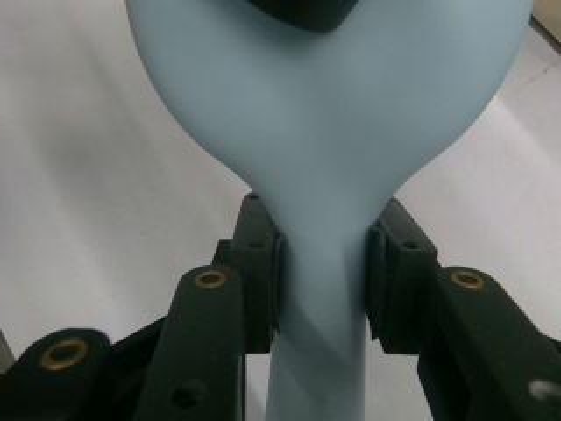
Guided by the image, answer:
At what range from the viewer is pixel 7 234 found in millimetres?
172

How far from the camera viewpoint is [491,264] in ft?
0.57

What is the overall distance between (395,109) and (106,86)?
16.9cm

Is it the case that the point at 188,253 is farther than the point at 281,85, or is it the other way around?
the point at 188,253

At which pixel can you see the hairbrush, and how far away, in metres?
(328, 113), 0.075 metres

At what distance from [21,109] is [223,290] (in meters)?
0.18

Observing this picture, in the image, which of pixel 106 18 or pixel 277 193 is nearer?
pixel 277 193

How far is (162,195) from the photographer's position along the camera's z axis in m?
0.18

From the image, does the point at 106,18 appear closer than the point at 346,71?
No

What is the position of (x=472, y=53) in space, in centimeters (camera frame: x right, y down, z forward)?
(3.4, -2.8, 6.7)

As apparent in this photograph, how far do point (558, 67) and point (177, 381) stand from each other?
25.0cm

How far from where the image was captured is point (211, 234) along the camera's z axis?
0.17 meters

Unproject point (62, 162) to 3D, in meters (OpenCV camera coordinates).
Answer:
(-0.104, -0.023, 0.182)

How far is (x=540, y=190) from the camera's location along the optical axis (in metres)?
0.19

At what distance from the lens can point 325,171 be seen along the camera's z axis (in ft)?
0.27

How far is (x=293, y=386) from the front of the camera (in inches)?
3.67

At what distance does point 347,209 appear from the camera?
0.09 m
